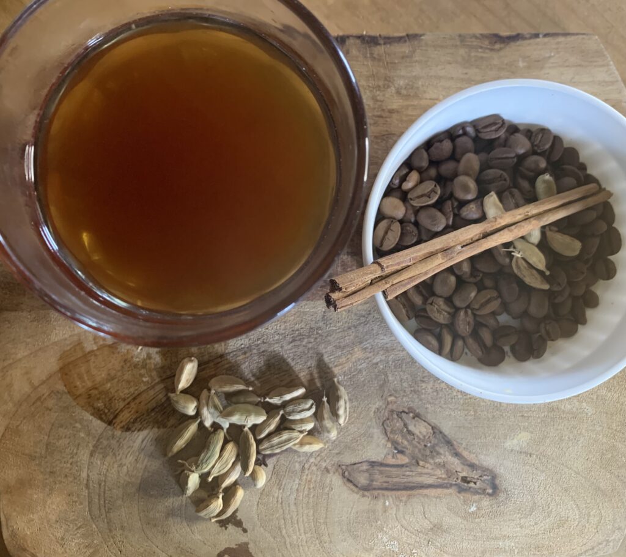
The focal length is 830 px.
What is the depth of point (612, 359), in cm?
25.3
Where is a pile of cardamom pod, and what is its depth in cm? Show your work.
Position in the image: (239, 439)
Endpoints: (168, 456), (346, 398)
Apparent size = √((346 − 168)² + (456 − 398)²) = 187 px
Real size ≈ 6.0 cm
Distance from the camera = focal length × real size / apparent size = 830 × 6.0 / 187 = 26.6 cm
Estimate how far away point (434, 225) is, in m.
0.257
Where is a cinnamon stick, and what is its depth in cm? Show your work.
Position in the image: (459, 253)
Endpoints: (329, 306), (609, 192)
Apparent size = √((609 − 329)² + (306 − 192)²) = 302 px
Real size ≈ 9.3 cm
Distance from the camera = focal length × real size / apparent size = 830 × 9.3 / 302 = 25.6 cm
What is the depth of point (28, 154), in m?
0.244
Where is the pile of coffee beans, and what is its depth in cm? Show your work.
Position in the image: (496, 270)
Endpoints: (464, 122), (527, 359)
Apparent size = √((527 − 464)² + (359 − 122)²) = 245 px
Real size ≈ 7.8 cm
Distance from the camera = focal length × real size / apparent size = 830 × 7.8 / 245 = 26.4 cm
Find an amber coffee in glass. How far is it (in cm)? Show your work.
Position in the image: (185, 167)
Endpoints: (35, 150), (335, 180)
Apparent size = √((335 − 35)² + (180 − 150)²) = 301 px
Real size ≈ 8.9 cm
Distance from the camera = focal length × real size / apparent size = 830 × 8.9 / 301 = 24.5 cm
